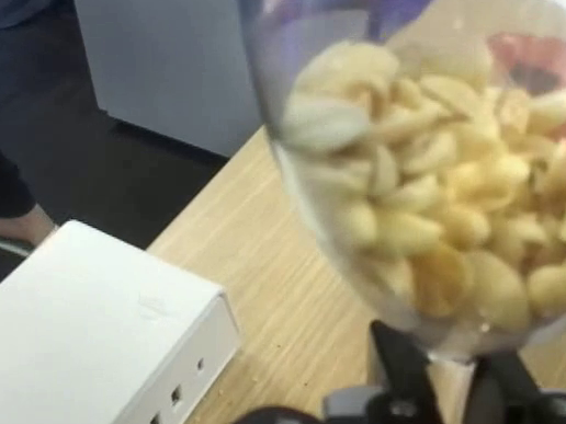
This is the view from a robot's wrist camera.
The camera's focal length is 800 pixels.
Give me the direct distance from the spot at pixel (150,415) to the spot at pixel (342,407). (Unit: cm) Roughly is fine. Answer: 16
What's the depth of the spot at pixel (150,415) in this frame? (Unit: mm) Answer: 281
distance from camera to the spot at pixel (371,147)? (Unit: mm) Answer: 119
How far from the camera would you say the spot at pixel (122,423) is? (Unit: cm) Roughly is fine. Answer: 26
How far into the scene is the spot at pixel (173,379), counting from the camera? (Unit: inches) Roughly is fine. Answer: 11
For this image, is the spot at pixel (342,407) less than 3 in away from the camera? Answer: No
